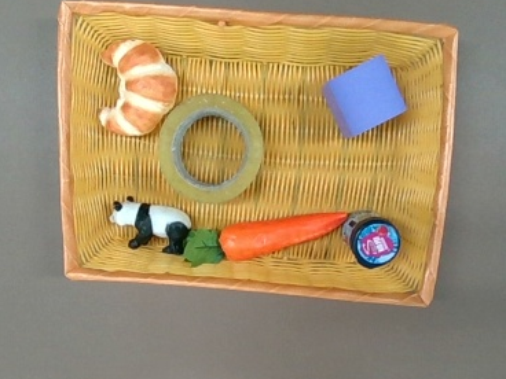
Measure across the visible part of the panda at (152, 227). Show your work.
Real size ≈ 8.6 cm
Opposite edges: (111, 217), (185, 236)
Size in the image = √((185 - 111)² + (236 - 217)²) = 76 px
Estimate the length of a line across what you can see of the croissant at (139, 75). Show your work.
Real size ≈ 9.6 cm
Opposite edges: (136, 135), (141, 41)
Size in the image = √((141 - 136)² + (135 - 41)²) = 94 px
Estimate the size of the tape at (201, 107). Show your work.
Real size ≈ 11.4 cm
Opposite edges: (211, 94), (211, 202)
Size in the image = 202 - 94 = 108 px
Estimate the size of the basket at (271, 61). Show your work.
Real size ≈ 39.7 cm
Opposite edges: (59, 139), (449, 165)
Size in the image = √((449 - 59)² + (165 - 139)²) = 391 px
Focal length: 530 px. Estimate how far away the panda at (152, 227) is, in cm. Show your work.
Distance from the camera = focal length × real size / size in the image = 530 × 8.6 / 76 = 60.0 cm
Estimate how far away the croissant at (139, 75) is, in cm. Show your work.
Distance from the camera = focal length × real size / size in the image = 530 × 9.6 / 94 = 54.1 cm
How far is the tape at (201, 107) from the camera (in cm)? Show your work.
Distance from the camera = focal length × real size / size in the image = 530 × 11.4 / 108 = 55.9 cm
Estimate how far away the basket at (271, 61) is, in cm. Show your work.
Distance from the camera = focal length × real size / size in the image = 530 × 39.7 / 391 = 53.8 cm
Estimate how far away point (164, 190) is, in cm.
61.3
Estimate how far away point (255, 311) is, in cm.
63.2
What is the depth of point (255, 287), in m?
0.563
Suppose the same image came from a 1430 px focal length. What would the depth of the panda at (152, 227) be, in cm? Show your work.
Distance from the camera = focal length × real size / size in the image = 1430 × 8.6 / 76 = 161.8 cm
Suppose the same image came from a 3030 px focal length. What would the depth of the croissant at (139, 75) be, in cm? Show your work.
Distance from the camera = focal length × real size / size in the image = 3030 × 9.6 / 94 = 309.4 cm
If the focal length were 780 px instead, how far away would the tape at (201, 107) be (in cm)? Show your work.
Distance from the camera = focal length × real size / size in the image = 780 × 11.4 / 108 = 82.3 cm
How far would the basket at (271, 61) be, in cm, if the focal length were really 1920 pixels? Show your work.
Distance from the camera = focal length × real size / size in the image = 1920 × 39.7 / 391 = 194.9 cm
